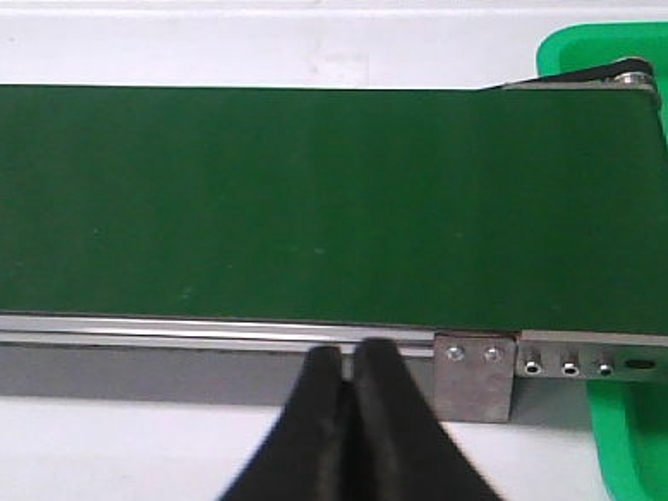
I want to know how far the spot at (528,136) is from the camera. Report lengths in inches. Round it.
approx. 16 in
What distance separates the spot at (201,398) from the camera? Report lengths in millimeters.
approx. 408 mm
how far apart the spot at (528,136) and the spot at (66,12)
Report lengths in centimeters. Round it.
approx. 38 cm
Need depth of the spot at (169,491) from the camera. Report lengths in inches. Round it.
approx. 15 in
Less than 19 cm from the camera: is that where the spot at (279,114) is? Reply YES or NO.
NO
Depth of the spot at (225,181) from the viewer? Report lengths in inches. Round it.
approx. 16 in
